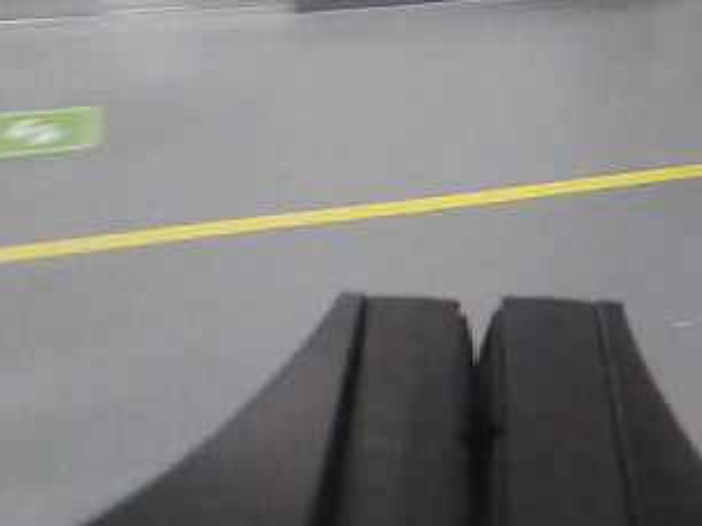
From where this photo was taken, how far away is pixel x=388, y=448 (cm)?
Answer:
9.1 cm from the camera.
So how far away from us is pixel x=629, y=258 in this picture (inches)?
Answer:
Pixel x=629, y=258 sits about 83.6 in away.
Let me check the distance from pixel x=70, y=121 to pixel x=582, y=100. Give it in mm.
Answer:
1271 mm
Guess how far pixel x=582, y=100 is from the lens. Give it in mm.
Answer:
Looks like 2867 mm.
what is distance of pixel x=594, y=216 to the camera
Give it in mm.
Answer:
It's roughly 2284 mm from the lens.
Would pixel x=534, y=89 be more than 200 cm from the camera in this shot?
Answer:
yes
